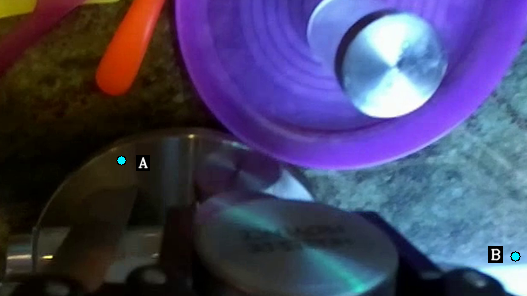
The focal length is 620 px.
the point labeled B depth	0.434 metres
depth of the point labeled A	0.358 metres
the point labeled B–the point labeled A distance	0.263 metres
